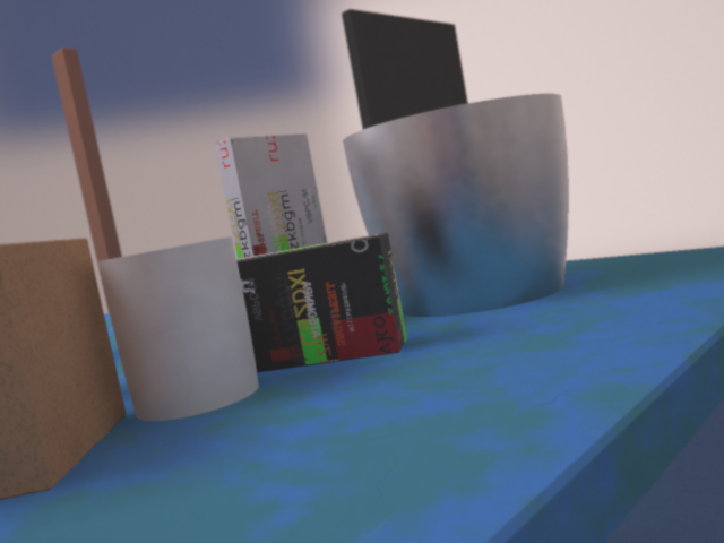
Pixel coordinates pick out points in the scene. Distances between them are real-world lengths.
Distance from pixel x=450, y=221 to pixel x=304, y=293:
0.114 m
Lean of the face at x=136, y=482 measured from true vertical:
90 deg
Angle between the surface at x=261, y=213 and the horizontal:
90 deg
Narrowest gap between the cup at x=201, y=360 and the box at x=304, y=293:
0.008 m
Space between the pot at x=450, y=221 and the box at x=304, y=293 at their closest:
0.049 m
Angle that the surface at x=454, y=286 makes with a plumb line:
13 deg
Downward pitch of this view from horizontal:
5 deg
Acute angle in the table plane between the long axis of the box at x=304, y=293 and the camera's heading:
78 deg
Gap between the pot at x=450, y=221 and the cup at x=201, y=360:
0.129 m
